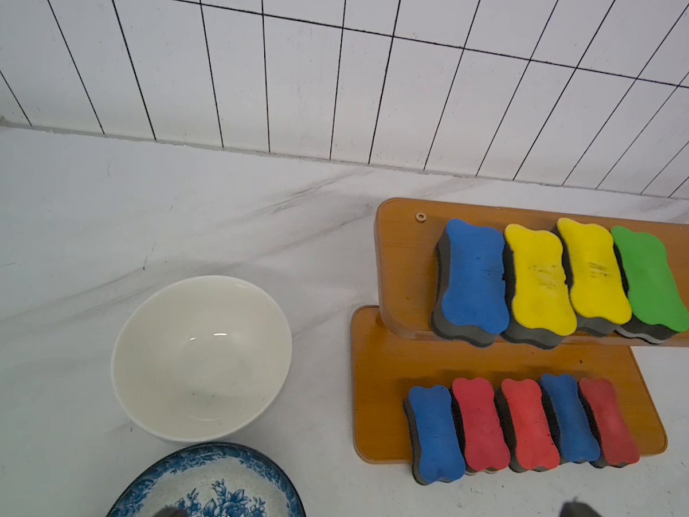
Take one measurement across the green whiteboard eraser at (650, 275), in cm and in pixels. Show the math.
True span ≈ 6.9 cm
Opposite edges: (648, 232), (655, 342)
Span in the image = √((655 - 648)² + (342 - 232)²) = 110 px
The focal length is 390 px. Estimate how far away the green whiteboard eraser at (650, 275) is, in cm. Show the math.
Depth = focal length × true span / span in the image = 390 × 6.9 / 110 = 24.5 cm
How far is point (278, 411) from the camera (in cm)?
31.5
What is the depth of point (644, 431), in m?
0.36
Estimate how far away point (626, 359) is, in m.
0.40
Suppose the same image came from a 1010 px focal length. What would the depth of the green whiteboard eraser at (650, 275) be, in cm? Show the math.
Depth = focal length × true span / span in the image = 1010 × 6.9 / 110 = 63.4 cm
